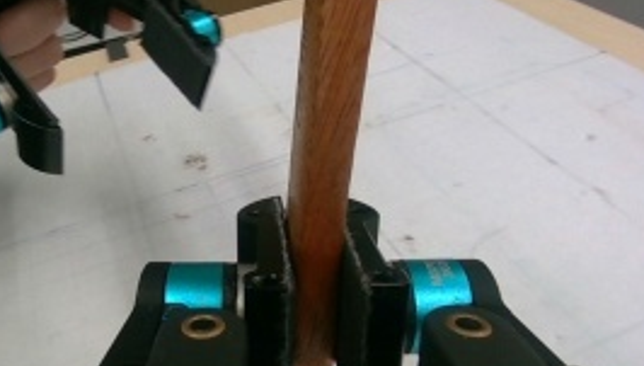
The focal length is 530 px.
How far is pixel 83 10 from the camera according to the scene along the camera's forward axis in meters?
0.21

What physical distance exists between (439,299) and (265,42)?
45.9 cm

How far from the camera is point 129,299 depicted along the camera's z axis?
0.27 metres

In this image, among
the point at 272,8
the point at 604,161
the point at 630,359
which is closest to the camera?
the point at 630,359

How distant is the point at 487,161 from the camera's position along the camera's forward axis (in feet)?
1.17

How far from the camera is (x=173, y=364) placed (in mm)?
58

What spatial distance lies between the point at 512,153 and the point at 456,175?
1.72 inches

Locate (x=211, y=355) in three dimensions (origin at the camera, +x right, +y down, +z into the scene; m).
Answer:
(-0.013, 0.020, 0.060)

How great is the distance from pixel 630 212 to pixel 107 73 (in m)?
0.42

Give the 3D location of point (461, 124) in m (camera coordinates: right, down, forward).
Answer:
(0.096, -0.040, 0.391)

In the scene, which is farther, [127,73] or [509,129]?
[127,73]

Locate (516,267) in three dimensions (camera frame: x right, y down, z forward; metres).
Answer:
(0.100, 0.045, 0.286)

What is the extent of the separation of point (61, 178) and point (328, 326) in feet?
1.08

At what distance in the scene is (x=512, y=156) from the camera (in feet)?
1.18

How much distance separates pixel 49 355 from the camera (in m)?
0.25

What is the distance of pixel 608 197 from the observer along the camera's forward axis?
326 mm

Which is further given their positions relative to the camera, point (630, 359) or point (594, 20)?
point (594, 20)

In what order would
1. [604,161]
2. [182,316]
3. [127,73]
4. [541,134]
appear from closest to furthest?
[182,316] → [604,161] → [541,134] → [127,73]

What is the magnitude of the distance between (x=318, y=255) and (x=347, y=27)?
0.04m

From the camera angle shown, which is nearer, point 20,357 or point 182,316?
point 182,316

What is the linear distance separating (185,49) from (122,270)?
6.04 inches

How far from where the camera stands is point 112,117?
16.48 inches

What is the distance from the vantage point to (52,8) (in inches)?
8.56
